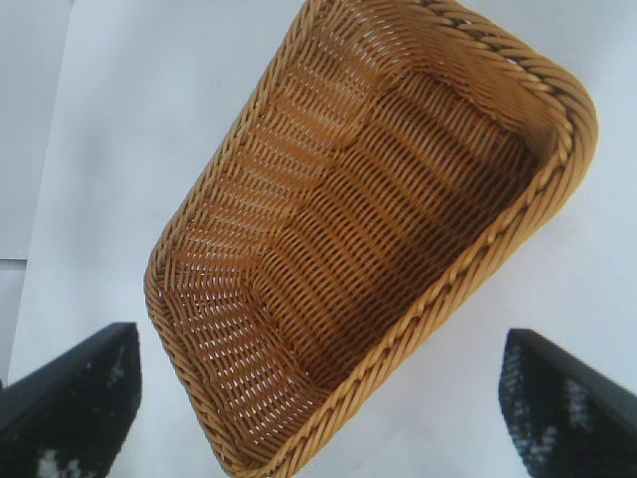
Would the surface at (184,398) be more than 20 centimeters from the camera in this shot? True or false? True
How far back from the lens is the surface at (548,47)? Approx. 30.9 centimeters
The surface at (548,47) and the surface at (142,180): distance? Approx. 39.4 centimeters
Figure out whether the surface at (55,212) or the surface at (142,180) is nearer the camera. The surface at (142,180)
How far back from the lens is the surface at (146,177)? Approx. 52.7 centimeters
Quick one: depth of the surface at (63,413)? Approx. 8.7 centimeters
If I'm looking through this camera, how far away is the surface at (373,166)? Approx. 36.0 centimeters
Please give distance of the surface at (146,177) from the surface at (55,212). Approx. 17.6 centimeters
